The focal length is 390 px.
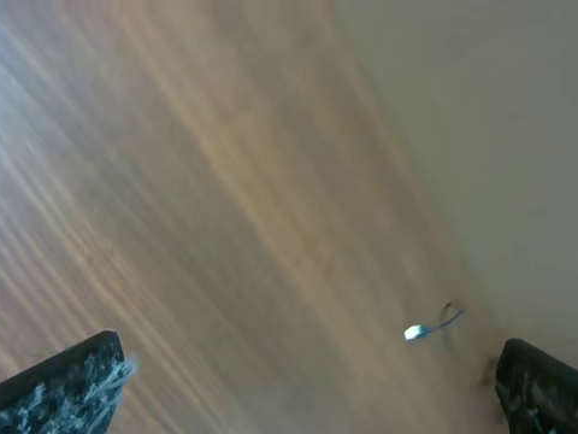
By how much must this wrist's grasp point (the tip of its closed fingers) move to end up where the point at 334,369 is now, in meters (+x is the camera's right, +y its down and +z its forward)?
(0.043, 0.130, 0.321)

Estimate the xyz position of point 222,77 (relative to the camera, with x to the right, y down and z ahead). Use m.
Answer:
(-0.070, -0.147, 0.419)

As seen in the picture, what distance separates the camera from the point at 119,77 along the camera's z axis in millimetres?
331

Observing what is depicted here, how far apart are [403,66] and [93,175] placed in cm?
50.3

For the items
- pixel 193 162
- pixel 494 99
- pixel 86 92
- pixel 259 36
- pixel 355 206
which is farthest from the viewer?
pixel 494 99

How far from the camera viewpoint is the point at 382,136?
655 millimetres

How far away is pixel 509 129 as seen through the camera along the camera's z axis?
583 mm

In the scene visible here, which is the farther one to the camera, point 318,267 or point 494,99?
point 494,99

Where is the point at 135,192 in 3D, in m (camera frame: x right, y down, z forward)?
(-0.119, -0.019, 0.313)

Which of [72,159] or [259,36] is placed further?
[259,36]

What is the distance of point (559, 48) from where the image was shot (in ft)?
1.640

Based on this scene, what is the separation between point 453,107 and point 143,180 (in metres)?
0.497

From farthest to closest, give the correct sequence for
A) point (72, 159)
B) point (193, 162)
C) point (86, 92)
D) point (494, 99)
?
point (494, 99) → point (193, 162) → point (86, 92) → point (72, 159)

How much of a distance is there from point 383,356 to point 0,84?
0.461 metres

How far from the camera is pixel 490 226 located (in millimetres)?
678

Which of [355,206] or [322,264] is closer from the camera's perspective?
[322,264]

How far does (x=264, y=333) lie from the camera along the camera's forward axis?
364 millimetres

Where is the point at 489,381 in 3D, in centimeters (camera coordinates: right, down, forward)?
(37.4, 30.7, 69.9)

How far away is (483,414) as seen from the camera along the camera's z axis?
64.6 centimetres

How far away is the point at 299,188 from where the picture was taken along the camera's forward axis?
0.459 meters

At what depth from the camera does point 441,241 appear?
712 mm

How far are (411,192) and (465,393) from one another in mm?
347

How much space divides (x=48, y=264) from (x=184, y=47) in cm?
24.4

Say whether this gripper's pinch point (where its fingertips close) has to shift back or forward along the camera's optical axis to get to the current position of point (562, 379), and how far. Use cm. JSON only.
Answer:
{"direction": "back", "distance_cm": 2.6}

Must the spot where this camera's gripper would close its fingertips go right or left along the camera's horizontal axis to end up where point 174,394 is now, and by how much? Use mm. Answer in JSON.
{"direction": "left", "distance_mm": 90}

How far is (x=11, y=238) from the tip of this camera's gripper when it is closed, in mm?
233

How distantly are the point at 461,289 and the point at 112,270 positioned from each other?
2.090 ft
